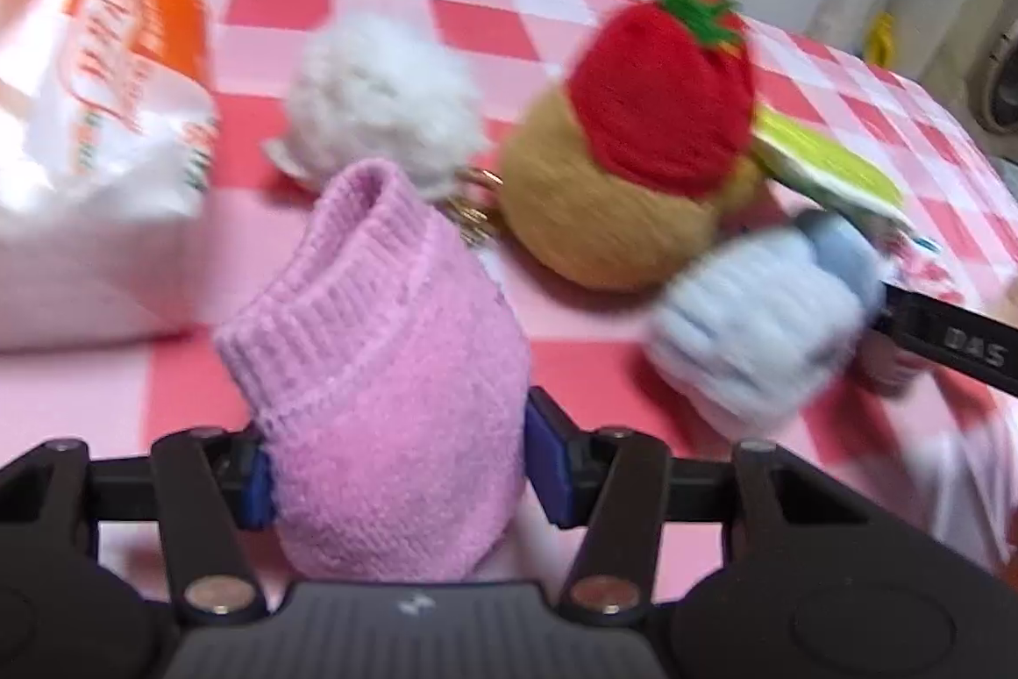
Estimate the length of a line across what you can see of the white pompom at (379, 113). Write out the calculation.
Actual size ≈ 5.8 cm
Opposite edges: (294, 78), (477, 154)
Size in pixels = √((477 − 294)² + (154 − 78)²) = 198 px
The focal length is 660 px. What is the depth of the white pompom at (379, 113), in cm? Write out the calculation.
Distance = focal length × actual size / size in pixels = 660 × 5.8 / 198 = 19.3 cm
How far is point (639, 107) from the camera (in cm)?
16.4
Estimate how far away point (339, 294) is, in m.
0.113
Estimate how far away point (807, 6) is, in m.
1.159
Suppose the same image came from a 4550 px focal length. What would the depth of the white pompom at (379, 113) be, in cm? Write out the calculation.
Distance = focal length × actual size / size in pixels = 4550 × 5.8 / 198 = 133.3 cm
